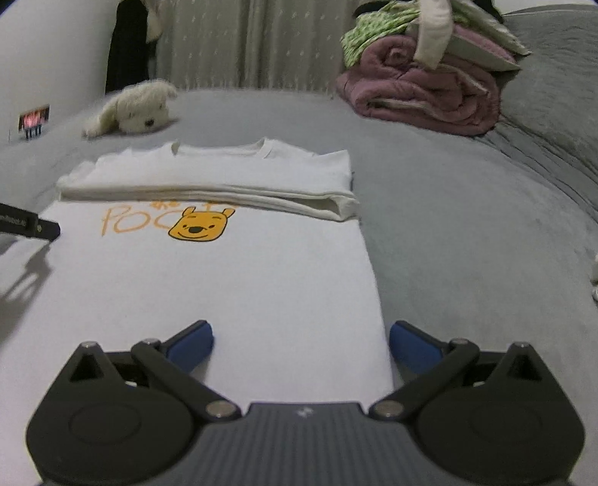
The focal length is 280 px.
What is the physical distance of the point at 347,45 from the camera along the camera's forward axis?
1.00 meters

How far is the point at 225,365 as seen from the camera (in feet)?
0.42

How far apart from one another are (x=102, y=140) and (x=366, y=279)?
2.054 feet

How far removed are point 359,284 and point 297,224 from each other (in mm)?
84

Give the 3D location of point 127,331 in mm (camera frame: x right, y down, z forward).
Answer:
(-98, 49, 135)

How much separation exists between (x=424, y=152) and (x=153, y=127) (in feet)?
1.91

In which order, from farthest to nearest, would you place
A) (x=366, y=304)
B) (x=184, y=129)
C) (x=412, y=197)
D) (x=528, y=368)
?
(x=184, y=129), (x=412, y=197), (x=366, y=304), (x=528, y=368)

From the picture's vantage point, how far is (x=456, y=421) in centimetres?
4.3

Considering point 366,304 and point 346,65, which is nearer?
point 366,304

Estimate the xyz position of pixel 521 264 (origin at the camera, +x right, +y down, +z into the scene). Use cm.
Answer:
(22.8, 1.9, 22.5)

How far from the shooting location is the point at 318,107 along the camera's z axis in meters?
0.86

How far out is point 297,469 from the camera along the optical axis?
0.04 metres

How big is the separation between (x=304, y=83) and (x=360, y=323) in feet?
8.20

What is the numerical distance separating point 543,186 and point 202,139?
0.72m

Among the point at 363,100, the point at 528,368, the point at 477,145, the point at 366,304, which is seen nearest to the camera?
the point at 528,368

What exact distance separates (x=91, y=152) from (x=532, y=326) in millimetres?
689

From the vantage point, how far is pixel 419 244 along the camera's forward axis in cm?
23.9

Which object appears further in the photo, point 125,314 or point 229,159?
point 229,159

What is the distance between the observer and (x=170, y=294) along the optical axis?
16.2cm

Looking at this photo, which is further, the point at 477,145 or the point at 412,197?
the point at 477,145

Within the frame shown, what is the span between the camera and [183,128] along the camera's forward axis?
545 millimetres

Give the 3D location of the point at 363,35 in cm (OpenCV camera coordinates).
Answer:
(22.3, -74.4, 79.4)

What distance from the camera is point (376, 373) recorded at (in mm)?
127
